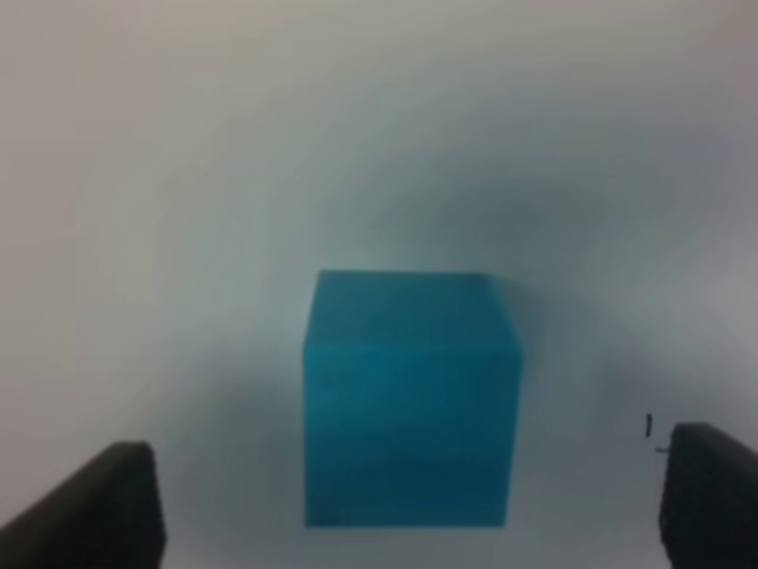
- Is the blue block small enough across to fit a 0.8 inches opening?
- no
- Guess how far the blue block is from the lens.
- 5.0 inches
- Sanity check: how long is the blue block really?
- 2.2 inches
